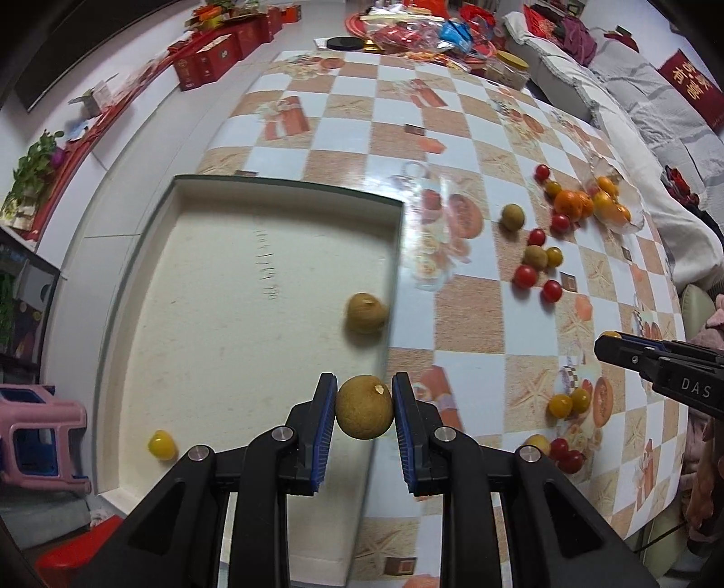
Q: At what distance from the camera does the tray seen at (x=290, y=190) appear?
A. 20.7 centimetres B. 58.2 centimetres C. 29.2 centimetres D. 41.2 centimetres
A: A. 20.7 centimetres
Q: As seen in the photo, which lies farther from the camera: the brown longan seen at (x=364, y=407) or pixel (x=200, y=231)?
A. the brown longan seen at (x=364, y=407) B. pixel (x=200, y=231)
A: B. pixel (x=200, y=231)
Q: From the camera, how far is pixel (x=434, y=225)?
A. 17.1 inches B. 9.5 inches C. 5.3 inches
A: B. 9.5 inches
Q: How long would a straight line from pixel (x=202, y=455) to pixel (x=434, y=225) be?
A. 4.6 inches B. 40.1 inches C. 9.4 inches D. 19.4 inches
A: C. 9.4 inches
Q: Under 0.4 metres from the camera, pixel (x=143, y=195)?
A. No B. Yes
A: A. No
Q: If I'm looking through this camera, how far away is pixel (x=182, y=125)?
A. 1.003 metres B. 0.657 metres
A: A. 1.003 metres
